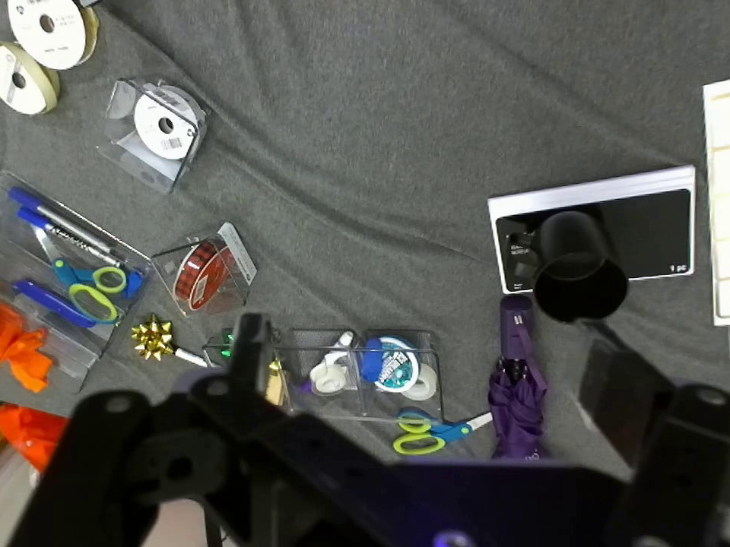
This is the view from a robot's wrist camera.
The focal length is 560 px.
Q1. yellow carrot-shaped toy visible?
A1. Nope

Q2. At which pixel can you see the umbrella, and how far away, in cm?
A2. [516, 402], 76cm

